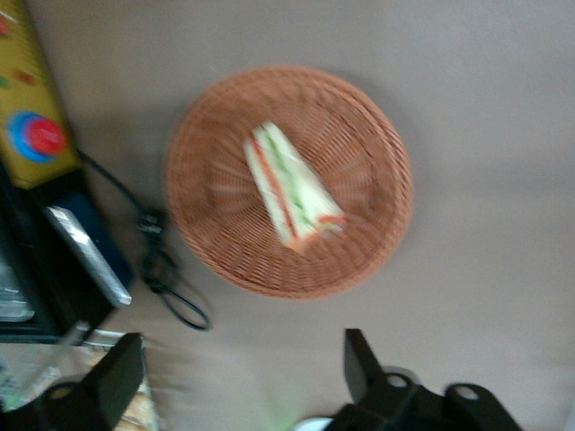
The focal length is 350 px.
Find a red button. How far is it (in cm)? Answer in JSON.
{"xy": [40, 136], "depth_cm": 40.4}
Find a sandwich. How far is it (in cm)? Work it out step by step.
Location: (292, 189)
Edge pixels: (263, 198), (311, 171)
Apparent span = √((311 − 263)² + (198 − 171)²) = 55 px
Actual span ≈ 6.1 cm
Depth = focal length × actual span / apparent span = 350 × 6.1 / 55 = 38.8 cm
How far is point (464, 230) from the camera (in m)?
0.451
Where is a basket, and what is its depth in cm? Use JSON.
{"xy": [359, 126], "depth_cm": 39.1}
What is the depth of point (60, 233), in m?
0.434
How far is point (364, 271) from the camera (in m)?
0.440
